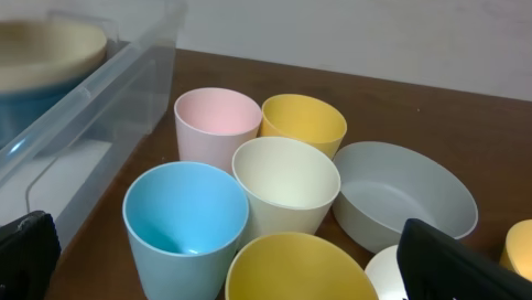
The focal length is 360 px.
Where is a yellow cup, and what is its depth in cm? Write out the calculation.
Location: (295, 275)
Endpoints: (228, 273), (364, 273)
Apparent size = 364 - 228 = 136 px
True size ≈ 7.3 cm
Depth = focal length · true size / apparent size = 360 · 7.3 / 136 = 19.3 cm
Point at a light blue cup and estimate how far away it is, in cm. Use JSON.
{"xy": [185, 203], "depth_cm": 26.7}
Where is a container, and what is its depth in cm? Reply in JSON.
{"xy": [47, 174], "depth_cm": 21.5}
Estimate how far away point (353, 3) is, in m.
0.548
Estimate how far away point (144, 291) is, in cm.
25.5
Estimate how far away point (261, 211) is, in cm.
23.3
